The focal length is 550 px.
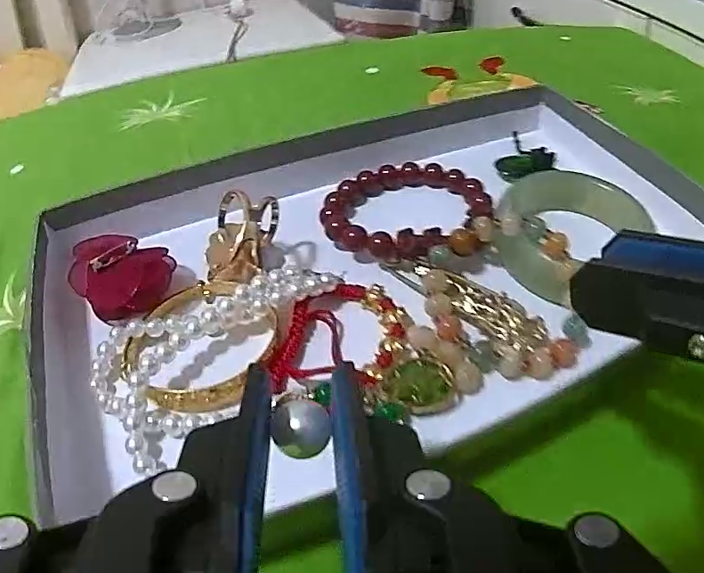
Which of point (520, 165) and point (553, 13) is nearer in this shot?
point (520, 165)

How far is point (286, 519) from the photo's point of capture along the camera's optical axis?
13.3 cm

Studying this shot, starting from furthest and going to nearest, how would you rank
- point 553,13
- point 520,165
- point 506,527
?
point 553,13, point 520,165, point 506,527

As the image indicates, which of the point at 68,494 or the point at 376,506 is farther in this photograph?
the point at 68,494

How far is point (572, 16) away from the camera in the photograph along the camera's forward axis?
61.9 cm

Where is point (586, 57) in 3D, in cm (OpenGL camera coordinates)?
(21.8, 20.3, -43.9)

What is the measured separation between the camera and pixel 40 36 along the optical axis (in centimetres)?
104.2

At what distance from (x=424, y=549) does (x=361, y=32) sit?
3.497 feet

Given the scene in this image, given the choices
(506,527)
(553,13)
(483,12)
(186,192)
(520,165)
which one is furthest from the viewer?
(483,12)

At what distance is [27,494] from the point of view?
158mm

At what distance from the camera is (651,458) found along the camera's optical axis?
0.545 feet

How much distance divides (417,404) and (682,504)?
0.333 feet

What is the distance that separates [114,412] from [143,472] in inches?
1.16

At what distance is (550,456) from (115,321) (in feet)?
0.569

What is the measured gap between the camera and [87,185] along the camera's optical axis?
297 mm

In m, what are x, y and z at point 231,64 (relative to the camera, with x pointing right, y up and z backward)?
(-0.100, 0.187, -0.429)

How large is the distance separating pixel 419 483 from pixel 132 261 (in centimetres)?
16.5

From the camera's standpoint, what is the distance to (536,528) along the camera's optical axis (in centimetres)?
8.0

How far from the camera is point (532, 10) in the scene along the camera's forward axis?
695mm

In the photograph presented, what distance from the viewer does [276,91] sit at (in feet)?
1.257

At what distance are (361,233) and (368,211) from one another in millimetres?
37

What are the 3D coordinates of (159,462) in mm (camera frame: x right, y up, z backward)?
(-62, -59, -168)

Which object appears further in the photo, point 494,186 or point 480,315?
point 494,186
